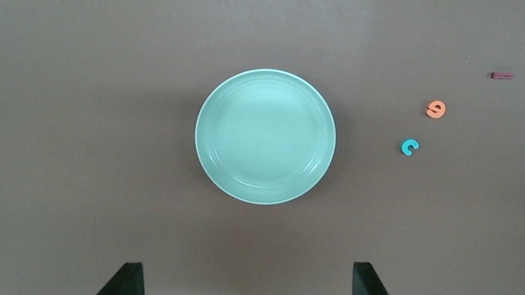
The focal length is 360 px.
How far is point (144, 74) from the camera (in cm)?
50.0
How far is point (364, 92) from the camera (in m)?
0.508
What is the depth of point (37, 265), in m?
0.574
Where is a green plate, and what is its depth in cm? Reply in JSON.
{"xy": [265, 130], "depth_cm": 51.5}
